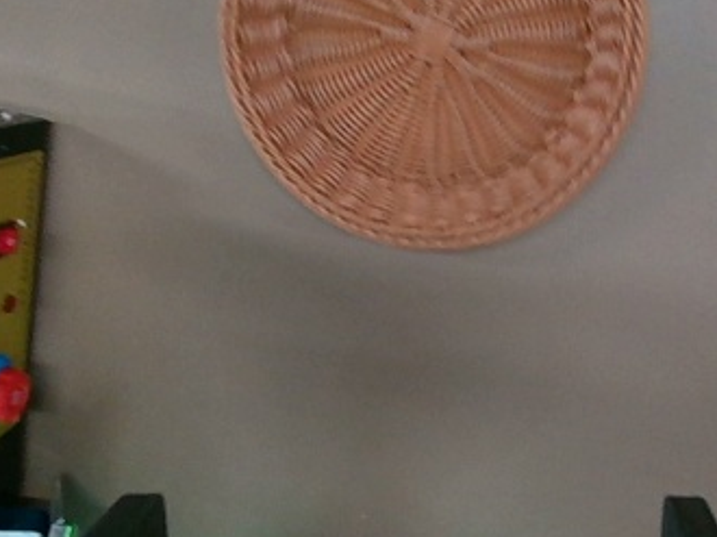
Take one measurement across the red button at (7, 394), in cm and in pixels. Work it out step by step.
Real size ≈ 4.1 cm
Edges: (0, 423), (14, 368)
Size in pixels = √((14 − 0)² + (423 − 368)²) = 57 px
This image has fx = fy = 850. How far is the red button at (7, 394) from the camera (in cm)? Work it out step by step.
Depth = focal length × real size / size in pixels = 850 × 4.1 / 57 = 61.1 cm
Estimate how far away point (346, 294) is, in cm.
67.7
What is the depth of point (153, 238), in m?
0.67
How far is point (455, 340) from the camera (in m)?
0.68
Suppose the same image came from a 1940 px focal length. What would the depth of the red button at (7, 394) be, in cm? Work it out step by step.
Depth = focal length × real size / size in pixels = 1940 × 4.1 / 57 = 139.5 cm
